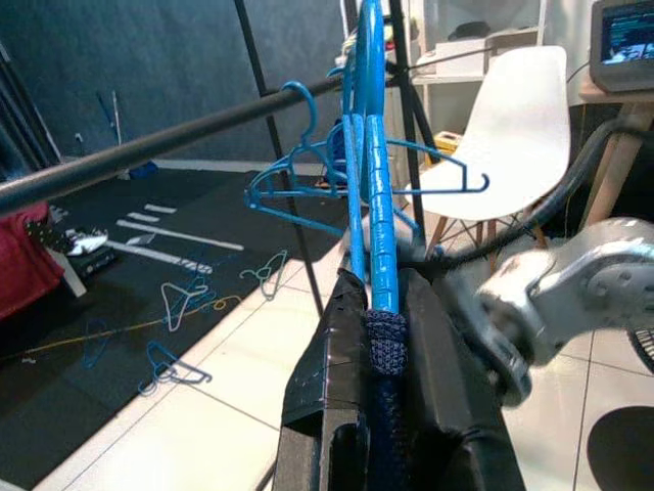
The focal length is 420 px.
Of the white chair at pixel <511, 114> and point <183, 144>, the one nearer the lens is point <183, 144>.
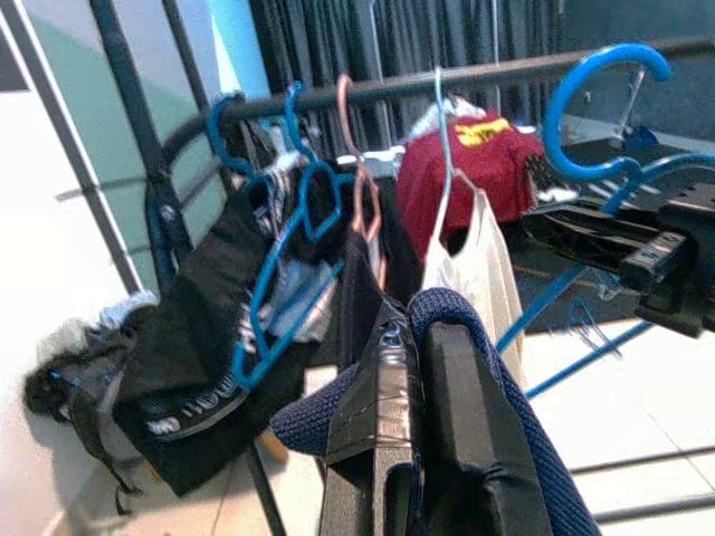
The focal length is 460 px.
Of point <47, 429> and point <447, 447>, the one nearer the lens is point <447, 447>.
